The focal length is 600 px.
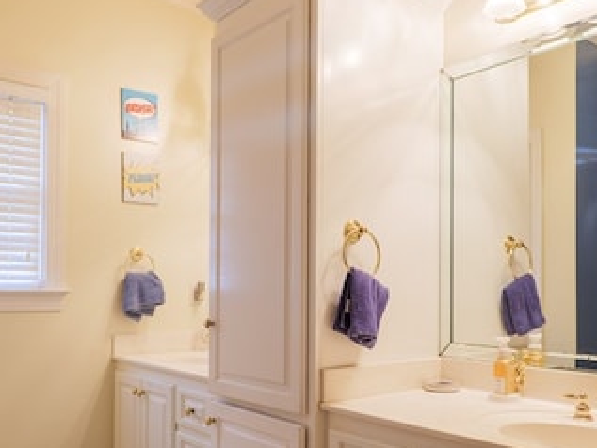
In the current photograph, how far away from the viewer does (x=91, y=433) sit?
120 inches

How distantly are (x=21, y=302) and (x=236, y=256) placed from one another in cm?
134

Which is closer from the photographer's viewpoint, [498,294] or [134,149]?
[498,294]

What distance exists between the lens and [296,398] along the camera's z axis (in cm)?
182

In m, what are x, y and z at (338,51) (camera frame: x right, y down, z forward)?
(0.13, -0.52, 1.93)

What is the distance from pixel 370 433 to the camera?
5.41 ft

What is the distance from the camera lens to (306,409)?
5.89 feet

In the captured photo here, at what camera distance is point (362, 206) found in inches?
77.1

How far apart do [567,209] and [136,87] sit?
7.61 feet

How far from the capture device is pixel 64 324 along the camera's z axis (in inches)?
118

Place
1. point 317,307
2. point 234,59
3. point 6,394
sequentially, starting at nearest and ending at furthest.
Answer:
1. point 317,307
2. point 234,59
3. point 6,394

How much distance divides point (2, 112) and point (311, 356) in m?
2.02

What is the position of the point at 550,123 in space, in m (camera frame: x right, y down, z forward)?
(0.83, -0.33, 2.00)

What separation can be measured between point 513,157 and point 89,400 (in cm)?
233

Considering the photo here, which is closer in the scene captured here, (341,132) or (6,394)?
(341,132)

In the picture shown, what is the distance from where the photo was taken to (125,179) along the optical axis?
3235 mm

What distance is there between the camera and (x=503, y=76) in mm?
2115

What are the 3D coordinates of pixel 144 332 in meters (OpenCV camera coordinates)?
(-0.82, 0.58, 3.23)

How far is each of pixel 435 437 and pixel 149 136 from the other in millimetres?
2406

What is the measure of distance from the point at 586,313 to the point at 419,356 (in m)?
0.57

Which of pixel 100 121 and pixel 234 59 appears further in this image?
pixel 100 121

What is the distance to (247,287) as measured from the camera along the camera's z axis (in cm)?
207

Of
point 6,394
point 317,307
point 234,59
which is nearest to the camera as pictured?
point 317,307
